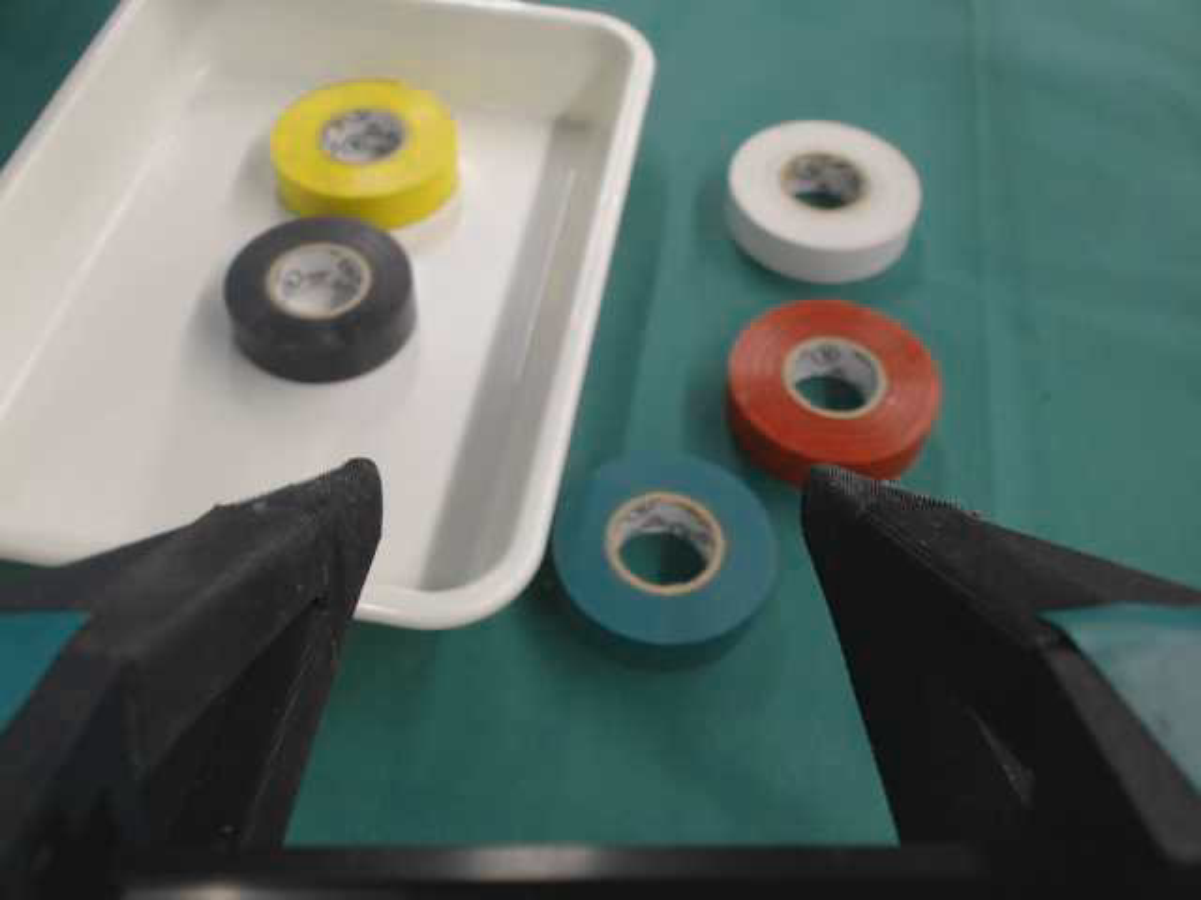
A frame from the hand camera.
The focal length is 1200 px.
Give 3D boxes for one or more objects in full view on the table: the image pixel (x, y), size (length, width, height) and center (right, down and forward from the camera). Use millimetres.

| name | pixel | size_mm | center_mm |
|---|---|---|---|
| blue tape roll | [700, 501] | [67, 63, 20] | [19, 36, 376] |
| white tape roll | [813, 201] | [77, 73, 19] | [87, -99, 478] |

